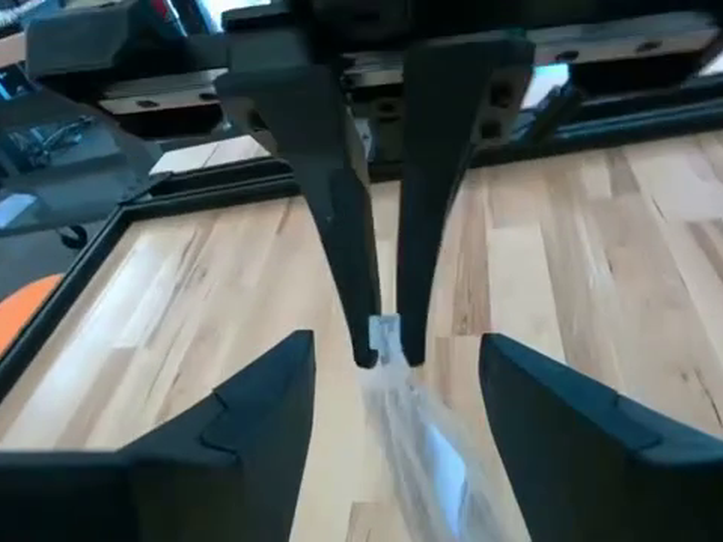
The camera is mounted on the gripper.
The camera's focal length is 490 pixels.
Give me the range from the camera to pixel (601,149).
~48.6cm

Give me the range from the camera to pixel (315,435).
~33.9cm

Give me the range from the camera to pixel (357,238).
~13.0cm

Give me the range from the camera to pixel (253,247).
~52.6cm

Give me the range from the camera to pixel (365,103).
~14.2cm

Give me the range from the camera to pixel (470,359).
~35.1cm

